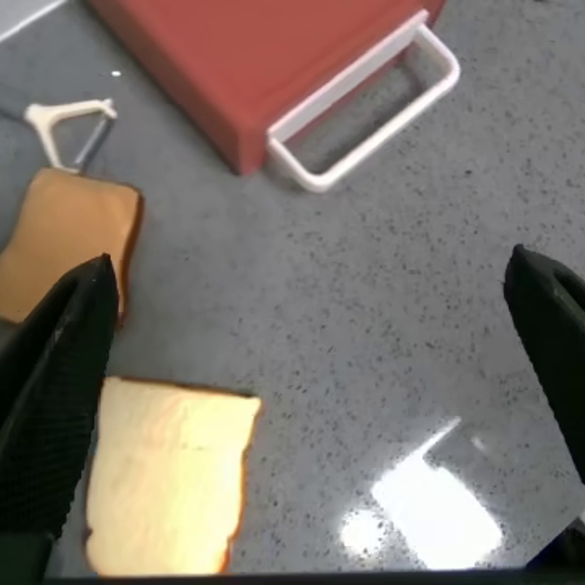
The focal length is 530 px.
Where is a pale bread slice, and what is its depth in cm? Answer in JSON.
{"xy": [166, 485], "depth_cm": 34.3}
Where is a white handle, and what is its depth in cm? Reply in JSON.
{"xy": [411, 33], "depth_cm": 38.2}
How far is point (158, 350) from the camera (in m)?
0.378
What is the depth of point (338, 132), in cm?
41.4
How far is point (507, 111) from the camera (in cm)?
42.2
